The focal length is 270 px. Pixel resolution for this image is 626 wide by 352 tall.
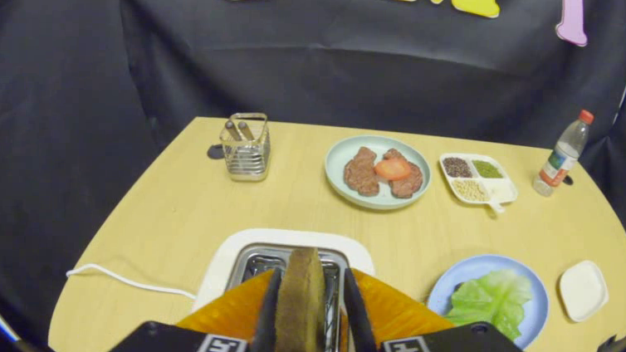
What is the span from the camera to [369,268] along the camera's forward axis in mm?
170

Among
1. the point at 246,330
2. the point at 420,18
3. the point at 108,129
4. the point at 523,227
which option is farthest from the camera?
the point at 108,129

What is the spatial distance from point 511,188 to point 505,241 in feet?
0.491

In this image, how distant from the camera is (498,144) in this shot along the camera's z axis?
58.5cm

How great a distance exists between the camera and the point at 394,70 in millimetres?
619

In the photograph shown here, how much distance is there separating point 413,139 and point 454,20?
393 millimetres

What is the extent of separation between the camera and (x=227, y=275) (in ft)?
0.535

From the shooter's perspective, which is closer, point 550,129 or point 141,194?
point 141,194

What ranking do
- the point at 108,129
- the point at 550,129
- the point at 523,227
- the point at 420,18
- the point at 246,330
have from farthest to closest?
the point at 550,129, the point at 108,129, the point at 420,18, the point at 523,227, the point at 246,330

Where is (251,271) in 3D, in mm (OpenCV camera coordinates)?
(-45, 79, 178)

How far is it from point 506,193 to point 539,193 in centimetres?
11.8

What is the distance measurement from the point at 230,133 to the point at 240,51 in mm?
353

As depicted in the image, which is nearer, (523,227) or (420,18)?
(523,227)

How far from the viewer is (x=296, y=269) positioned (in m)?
0.122

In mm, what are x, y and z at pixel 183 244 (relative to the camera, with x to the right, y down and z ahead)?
(-191, 119, 349)

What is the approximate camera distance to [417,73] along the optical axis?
616mm

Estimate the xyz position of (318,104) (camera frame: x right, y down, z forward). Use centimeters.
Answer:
(1.4, -22.3, 70.3)

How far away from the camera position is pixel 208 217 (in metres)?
0.396

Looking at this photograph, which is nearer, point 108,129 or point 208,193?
point 208,193

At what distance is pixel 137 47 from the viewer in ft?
1.853

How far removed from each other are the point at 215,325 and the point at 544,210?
59.4 cm

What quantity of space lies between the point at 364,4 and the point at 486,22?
34.0 centimetres

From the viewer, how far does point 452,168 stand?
19.18 inches
